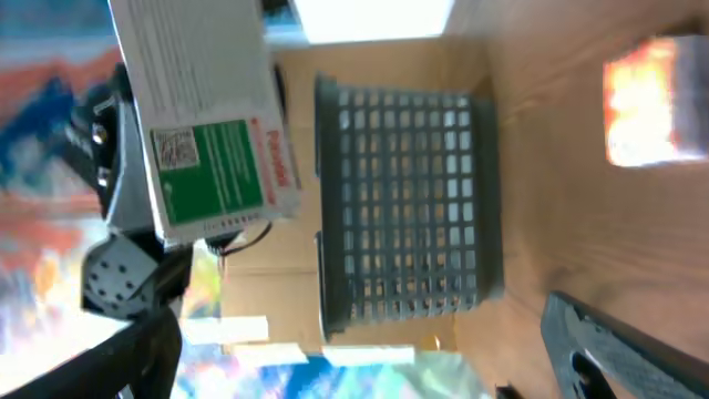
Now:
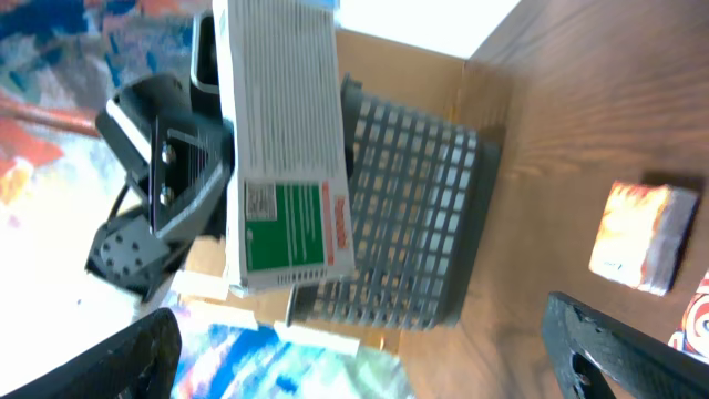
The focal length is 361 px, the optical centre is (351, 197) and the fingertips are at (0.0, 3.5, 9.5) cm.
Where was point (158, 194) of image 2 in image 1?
[97, 178]
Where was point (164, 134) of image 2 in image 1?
[92, 115]
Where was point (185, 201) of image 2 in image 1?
[115, 171]
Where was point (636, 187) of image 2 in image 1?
[632, 54]
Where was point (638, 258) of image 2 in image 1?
[664, 130]
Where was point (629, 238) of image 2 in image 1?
[645, 111]
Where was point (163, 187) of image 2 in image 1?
[100, 170]
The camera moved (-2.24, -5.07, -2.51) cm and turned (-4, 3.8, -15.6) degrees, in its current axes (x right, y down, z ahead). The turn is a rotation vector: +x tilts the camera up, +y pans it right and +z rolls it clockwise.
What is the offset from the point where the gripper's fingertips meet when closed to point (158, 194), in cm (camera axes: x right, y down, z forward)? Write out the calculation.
Match in image 1: (97, 178)
Lens distortion: small
With the camera's turn undone = (97, 178) rotated by (4, -3.8, 15.6) degrees = (75, 76)
Parallax in y = 76 − 194 = -118 px
Pixels from centre = 76 − 197 = -121 px
Depth = (focal length × move down − pixels from centre × move ahead) ÷ parallax = (361 × (-5.07) − (-121) × (-2.51)) ÷ (-118) = (-1830.27 − 303.71) ÷ (-118) = -2133.98 ÷ (-118) = 18.1 cm
Right of the camera = (x − centre x) × depth ÷ focal length = (158 − 351) × 18.1 ÷ 361 = -9.7 cm
Down from the camera = (y − centre y) × depth ÷ focal length = (194 − 197) × 18.1 ÷ 361 = -0.2 cm
From the fingertips = (right, down, depth) − fingertips = (-9.7, -0.2, 18.1) − (0.0, 3.5, 9.5) = (-9.7, -3.7, 8.6) cm
If I closed now, would that point be between the fingertips? no
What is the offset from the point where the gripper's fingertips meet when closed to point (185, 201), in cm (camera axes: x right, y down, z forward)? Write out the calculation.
Match in image 1: (115, 171)
Lens distortion: small
With the camera's turn undone = (115, 171) rotated by (4, -3.8, 15.6) degrees = (96, 74)
Parallax in y = 74 − 201 = -127 px
Pixels from centre = 74 − 197 = -123 px
Depth = (focal length × move down − pixels from centre × move ahead) ÷ parallax = (361 × (-5.07) − (-123) × (-2.51)) ÷ (-127) = (-1830.27 − 308.73) ÷ (-127) = -2139 ÷ (-127) = 16.8 cm
Right of the camera = (x − centre x) × depth ÷ focal length = (185 − 351) × 16.8 ÷ 361 = -7.7 cm
Down from the camera = (y − centre y) × depth ÷ focal length = (201 − 197) × 16.8 ÷ 361 = 0.2 cm
From the fingertips = (right, down, depth) − fingertips = (-7.7, 0.2, 16.8) − (0.0, 3.5, 9.5) = (-7.7, -3.3, 7.3) cm
If I closed now, would that point be between the fingertips? no
